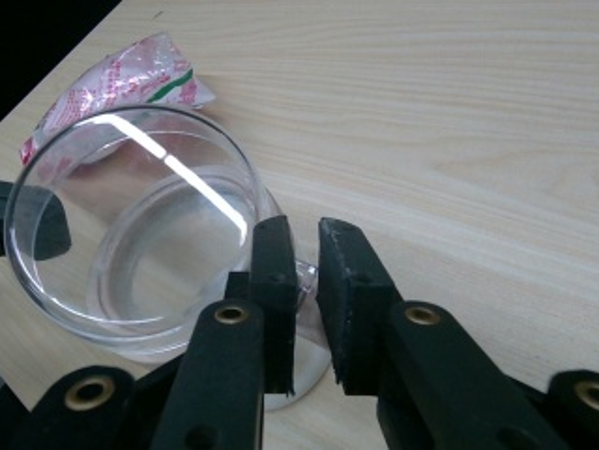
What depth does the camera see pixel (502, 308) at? Roughly 19.2 centimeters
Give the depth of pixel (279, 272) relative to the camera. Roughly 7.8 centimeters
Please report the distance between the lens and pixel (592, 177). Roughly 21.3 centimeters
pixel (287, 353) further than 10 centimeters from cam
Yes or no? No
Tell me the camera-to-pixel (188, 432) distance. Roughly 4.6 centimeters
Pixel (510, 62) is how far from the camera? Roughly 27.1 centimeters
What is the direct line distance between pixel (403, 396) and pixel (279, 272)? Roughly 3.0 centimeters
